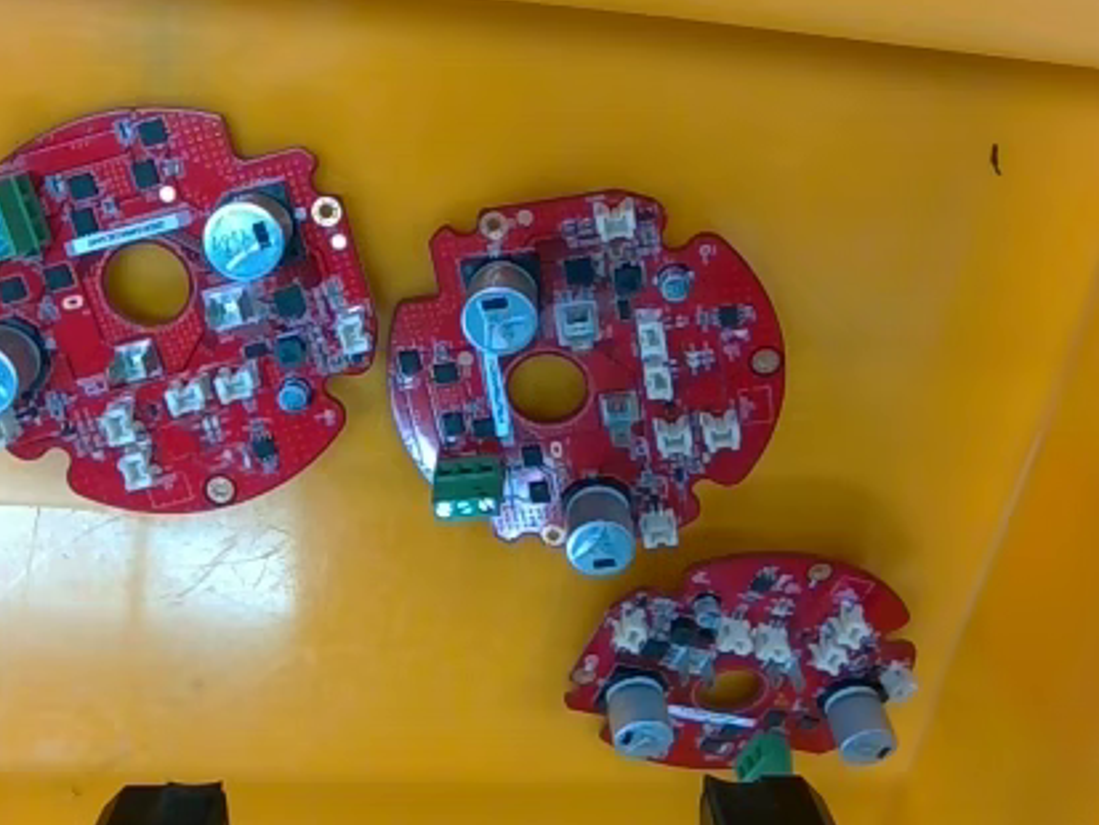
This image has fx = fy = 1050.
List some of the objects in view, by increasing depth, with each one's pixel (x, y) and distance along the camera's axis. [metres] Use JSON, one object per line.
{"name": "red circuit board", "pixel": [679, 349], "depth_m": 0.238}
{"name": "red circuit board", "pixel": [749, 645], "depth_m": 0.272}

